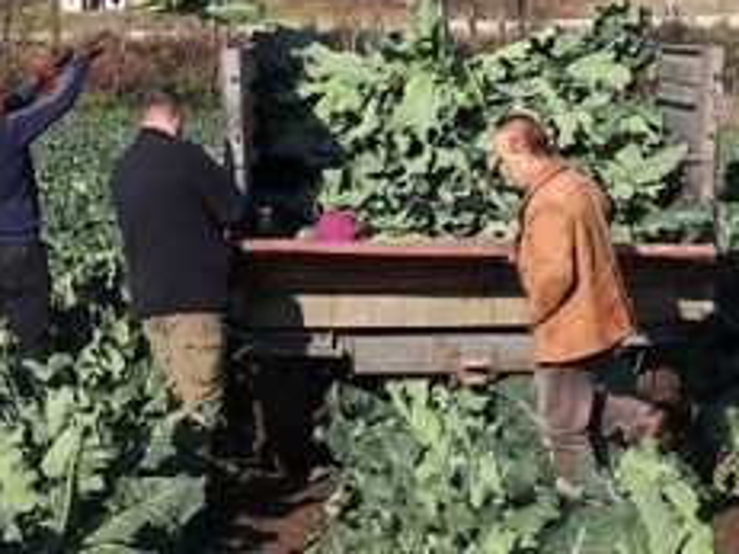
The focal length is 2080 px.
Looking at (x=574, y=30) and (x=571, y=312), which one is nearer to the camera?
(x=571, y=312)

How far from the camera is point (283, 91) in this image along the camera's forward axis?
10.3 metres

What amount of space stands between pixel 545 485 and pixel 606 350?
2.84 ft

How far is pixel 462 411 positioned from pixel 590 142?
156 cm

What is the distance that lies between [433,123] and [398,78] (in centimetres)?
46

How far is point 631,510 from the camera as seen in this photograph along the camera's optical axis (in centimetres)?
629

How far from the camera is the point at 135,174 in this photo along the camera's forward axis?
903cm

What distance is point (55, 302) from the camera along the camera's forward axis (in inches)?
460

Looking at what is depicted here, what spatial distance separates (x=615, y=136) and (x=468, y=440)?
7.61 ft

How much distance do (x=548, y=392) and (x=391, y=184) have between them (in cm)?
190

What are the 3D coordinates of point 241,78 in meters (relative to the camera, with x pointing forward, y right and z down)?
(9.72, -0.59, -0.92)

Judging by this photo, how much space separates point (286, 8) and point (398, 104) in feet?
202

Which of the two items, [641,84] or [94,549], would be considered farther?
[641,84]

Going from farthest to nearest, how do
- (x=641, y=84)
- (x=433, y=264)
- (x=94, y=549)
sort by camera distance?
1. (x=641, y=84)
2. (x=433, y=264)
3. (x=94, y=549)

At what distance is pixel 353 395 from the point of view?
9451 mm

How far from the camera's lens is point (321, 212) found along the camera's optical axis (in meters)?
9.96

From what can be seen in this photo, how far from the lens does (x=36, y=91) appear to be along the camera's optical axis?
10406 millimetres

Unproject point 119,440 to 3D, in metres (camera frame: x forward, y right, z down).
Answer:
(8.53, -1.00, 0.66)

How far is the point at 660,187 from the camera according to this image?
32.0 ft

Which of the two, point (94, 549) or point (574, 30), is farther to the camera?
point (574, 30)

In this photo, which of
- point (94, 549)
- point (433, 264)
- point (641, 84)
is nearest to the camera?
point (94, 549)

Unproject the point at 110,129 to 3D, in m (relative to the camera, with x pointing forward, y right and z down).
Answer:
(38.00, -4.68, -2.67)

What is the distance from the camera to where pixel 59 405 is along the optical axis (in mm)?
8033
